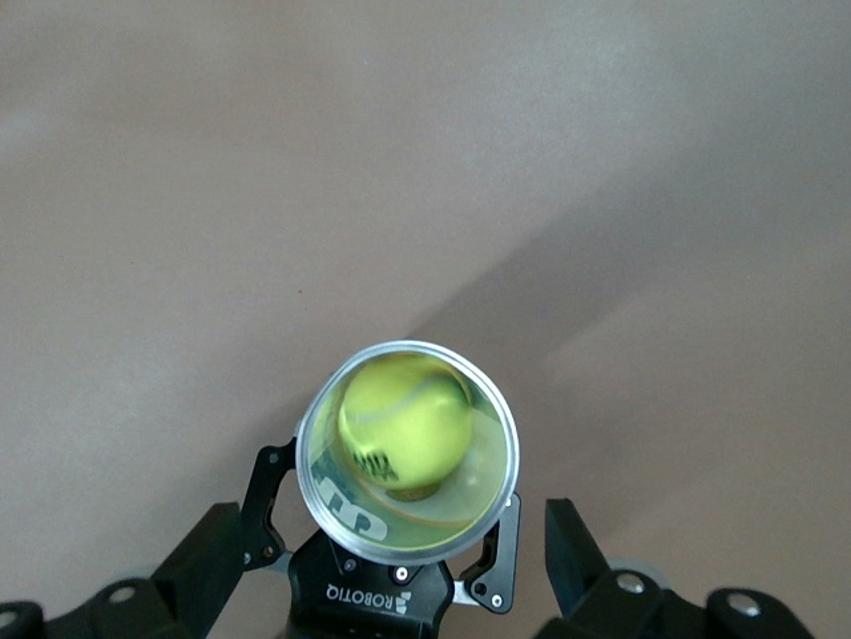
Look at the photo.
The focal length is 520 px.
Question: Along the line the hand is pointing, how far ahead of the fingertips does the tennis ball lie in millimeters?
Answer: 10 mm

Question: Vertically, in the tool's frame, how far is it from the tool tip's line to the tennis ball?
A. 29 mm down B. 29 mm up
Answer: B

